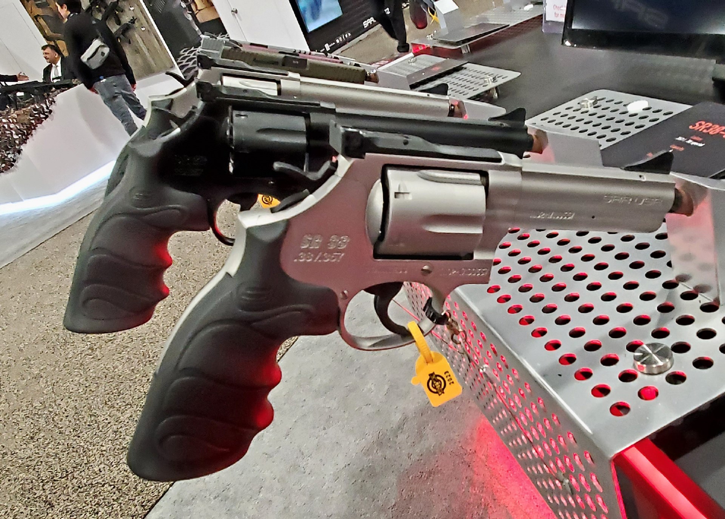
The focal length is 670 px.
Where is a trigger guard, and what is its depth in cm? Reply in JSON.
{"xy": [382, 339], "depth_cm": 32.8}
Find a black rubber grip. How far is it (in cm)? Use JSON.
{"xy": [225, 363], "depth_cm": 29.7}
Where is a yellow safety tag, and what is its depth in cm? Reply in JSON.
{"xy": [433, 371], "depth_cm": 34.6}
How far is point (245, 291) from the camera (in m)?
0.284
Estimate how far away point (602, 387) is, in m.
0.276
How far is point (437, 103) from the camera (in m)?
0.441
